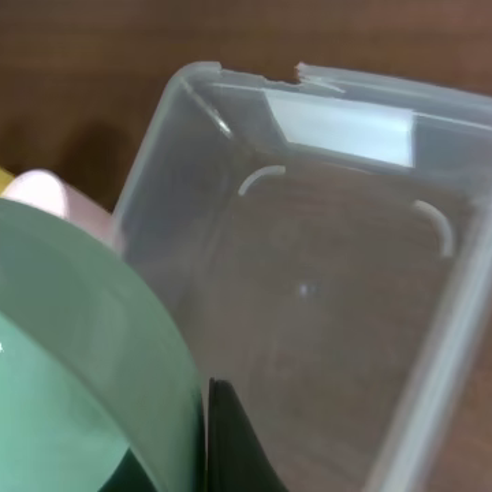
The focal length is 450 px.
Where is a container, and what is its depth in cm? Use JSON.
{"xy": [321, 205], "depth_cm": 30.1}
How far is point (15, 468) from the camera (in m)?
0.131
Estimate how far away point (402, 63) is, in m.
0.295
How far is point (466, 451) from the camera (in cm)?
23.5
